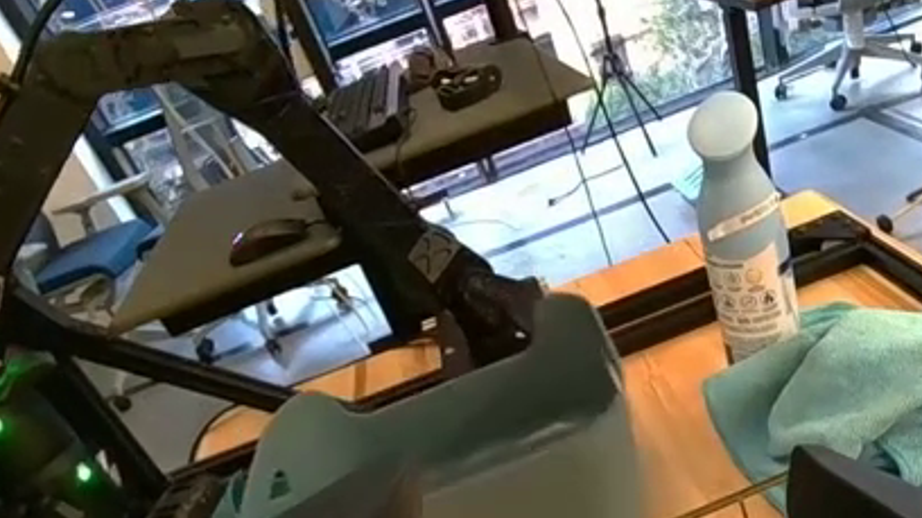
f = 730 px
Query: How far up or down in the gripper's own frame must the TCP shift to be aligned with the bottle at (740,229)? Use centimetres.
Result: down by 4.3 centimetres
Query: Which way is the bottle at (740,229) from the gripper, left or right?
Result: right
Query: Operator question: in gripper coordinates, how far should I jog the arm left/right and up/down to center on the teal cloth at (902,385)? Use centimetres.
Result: right by 21.5 centimetres, down by 12.8 centimetres
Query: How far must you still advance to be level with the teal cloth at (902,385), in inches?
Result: around 12.9 inches
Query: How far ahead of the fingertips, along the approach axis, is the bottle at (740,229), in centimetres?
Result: around 39.8 centimetres
